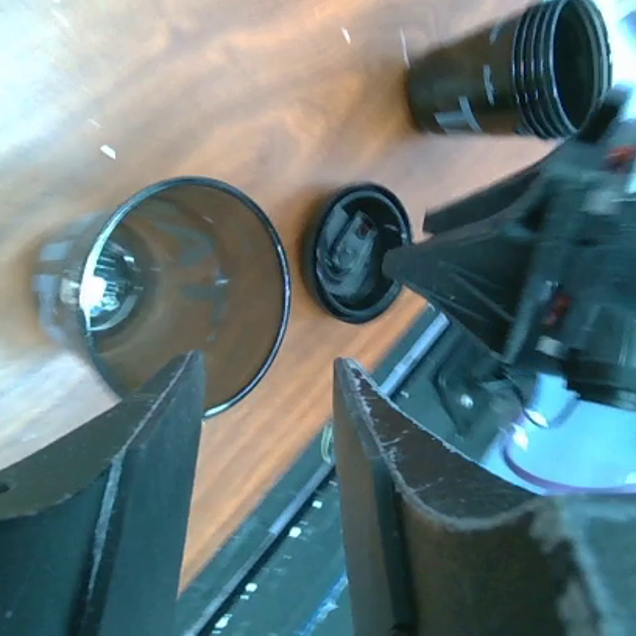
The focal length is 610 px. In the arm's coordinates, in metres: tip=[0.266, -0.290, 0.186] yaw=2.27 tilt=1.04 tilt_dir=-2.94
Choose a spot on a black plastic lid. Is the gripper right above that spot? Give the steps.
Black plastic lid: pixel (360, 223)
Where the gripper would land: (55, 326)
Gap right in the picture ≈ 0.197 m
Gap up in the picture ≈ 0.057 m
Picture right, in the arm's axes = (cos(yaw), sin(yaw)) = (cos(2.27), sin(2.27)) = (-0.644, 0.765)
Picture up, in the arm's axes = (-sin(yaw), cos(yaw)) = (-0.765, -0.644)
Move = gap right · picture right + gap up · picture up = 0.197 · (-0.644, 0.765) + 0.057 · (-0.765, -0.644) = (-0.170, 0.114) m
Target = tip + move = (0.266, -0.290) + (-0.170, 0.114) = (0.096, -0.176) m
Distance to move = √((-0.170)² + 0.114²) = 0.205 m
Lined up (within 0.02 m)? 0.205 ≥ 0.02, so no
